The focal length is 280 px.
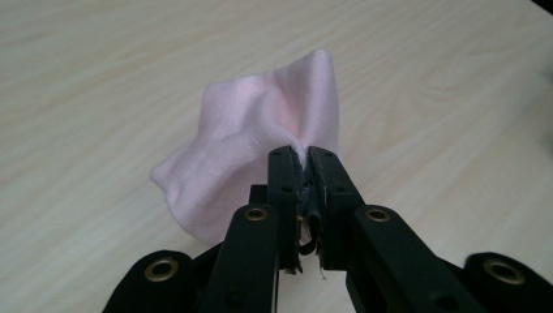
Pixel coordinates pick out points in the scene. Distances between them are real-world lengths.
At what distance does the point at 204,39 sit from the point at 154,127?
9.7 centimetres

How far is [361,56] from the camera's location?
0.27 m

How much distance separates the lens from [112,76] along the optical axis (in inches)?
8.91

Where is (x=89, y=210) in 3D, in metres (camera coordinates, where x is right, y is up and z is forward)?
(-0.120, -0.035, 0.180)

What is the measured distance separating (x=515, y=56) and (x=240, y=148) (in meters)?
0.34

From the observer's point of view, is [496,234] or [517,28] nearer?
[496,234]

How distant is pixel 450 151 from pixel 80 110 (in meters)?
0.29

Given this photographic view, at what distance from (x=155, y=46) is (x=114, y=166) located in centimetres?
11.4

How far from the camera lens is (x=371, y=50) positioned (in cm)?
27.0

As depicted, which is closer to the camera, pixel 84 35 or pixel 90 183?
pixel 90 183

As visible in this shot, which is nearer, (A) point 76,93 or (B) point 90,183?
(B) point 90,183

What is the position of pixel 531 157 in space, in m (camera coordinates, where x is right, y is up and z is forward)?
(0.216, 0.000, 0.238)

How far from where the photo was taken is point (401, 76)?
0.853ft

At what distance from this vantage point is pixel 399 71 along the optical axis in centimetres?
26.3

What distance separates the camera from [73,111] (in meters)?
0.21

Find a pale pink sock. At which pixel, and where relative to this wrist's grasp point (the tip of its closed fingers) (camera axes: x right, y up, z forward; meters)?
[261,140], offset (-0.015, 0.013, -0.010)

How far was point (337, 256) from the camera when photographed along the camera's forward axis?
7.7 centimetres

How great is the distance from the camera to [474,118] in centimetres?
24.9
